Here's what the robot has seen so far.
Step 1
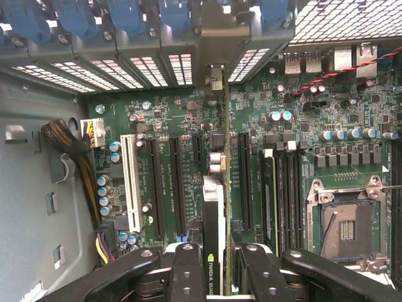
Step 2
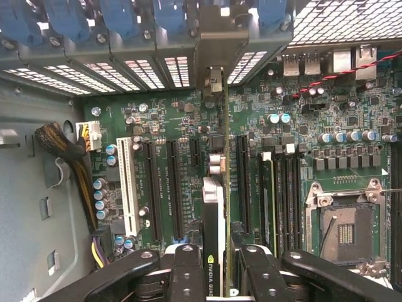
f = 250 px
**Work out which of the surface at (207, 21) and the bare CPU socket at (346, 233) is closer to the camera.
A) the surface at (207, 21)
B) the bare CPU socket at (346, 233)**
A

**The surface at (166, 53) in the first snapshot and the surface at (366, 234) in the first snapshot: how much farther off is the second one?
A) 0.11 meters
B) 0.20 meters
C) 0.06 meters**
A

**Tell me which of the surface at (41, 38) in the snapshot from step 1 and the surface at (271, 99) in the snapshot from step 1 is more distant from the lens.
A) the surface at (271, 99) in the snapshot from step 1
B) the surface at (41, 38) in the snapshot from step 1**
A

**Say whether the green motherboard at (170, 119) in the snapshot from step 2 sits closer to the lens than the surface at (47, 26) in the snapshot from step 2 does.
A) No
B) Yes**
A

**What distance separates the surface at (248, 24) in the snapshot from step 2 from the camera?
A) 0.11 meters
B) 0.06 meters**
A

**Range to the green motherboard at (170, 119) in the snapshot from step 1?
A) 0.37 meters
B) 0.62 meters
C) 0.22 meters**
C

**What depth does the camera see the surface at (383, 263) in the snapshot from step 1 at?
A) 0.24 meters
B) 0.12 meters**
A

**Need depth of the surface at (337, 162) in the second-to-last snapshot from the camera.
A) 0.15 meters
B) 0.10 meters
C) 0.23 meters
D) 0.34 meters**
C

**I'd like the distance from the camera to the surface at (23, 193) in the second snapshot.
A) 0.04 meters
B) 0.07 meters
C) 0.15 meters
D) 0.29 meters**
C

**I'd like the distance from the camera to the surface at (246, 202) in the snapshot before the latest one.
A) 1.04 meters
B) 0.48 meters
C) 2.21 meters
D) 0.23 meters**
D

